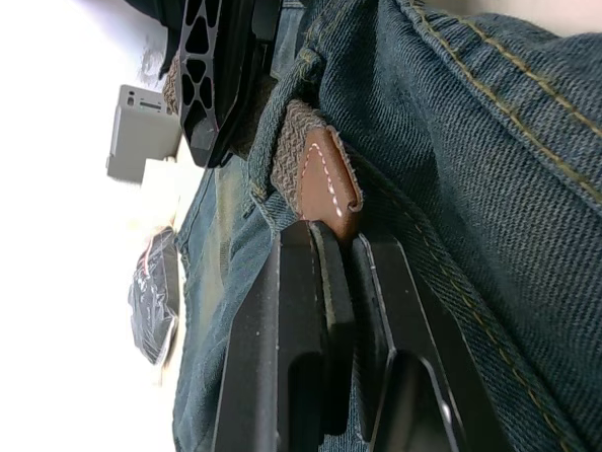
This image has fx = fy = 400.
The depth of the surface at x=125, y=287 is 65.8 cm.
Seen from the camera, the surface at x=569, y=233 lies at a depth of 7.0 cm.
Weighing the surface at x=462, y=85 against the surface at x=13, y=398 for camera distance, the nearer is the surface at x=462, y=85.
The real-world distance between the surface at x=347, y=160 and the surface at x=13, y=398 is approximately 63.3 cm.
From the lens, the surface at x=407, y=309 is about 6.3 cm away.
The camera's distance to the surface at x=373, y=379 comes out to 6.2 cm.
